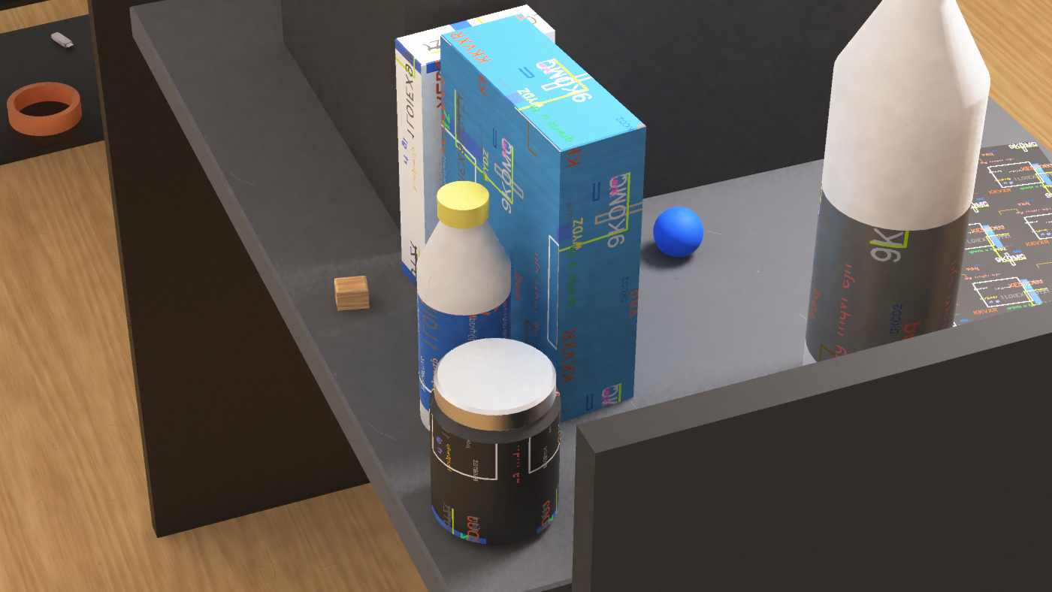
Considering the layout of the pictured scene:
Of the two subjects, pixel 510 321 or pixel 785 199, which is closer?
pixel 510 321

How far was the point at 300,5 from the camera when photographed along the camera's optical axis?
5.479 feet

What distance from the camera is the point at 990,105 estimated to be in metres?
1.682

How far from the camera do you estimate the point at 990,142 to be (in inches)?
64.62

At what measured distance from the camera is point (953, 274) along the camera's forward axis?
4.322 ft

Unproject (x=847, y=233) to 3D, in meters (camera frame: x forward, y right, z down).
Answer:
(1.296, 0.186, -0.036)

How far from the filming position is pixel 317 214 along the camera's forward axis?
5.118ft

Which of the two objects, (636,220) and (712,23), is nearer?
(636,220)

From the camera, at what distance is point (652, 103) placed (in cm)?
153.3

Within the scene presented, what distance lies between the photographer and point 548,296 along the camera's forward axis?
1.330m

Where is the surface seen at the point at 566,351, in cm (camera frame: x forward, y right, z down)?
(134.8, 2.4, 3.4)

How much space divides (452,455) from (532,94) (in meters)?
0.218

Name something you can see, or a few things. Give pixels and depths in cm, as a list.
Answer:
- block [352, 293]: 146.2 cm
- box [552, 198]: 128.6 cm

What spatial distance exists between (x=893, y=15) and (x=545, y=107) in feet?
0.677

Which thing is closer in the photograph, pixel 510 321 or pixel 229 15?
pixel 510 321

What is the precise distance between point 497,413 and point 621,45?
0.361m

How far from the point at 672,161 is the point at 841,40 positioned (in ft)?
0.474

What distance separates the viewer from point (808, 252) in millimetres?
1528
